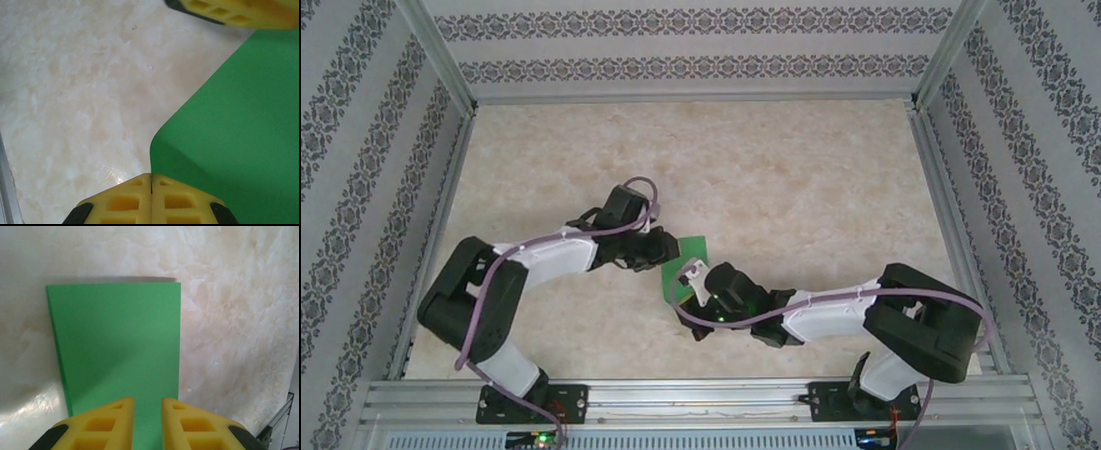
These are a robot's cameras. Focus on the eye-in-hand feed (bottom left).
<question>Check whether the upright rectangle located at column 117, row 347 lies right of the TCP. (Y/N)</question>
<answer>N</answer>
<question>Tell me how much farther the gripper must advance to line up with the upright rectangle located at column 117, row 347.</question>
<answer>Approx. 34mm</answer>
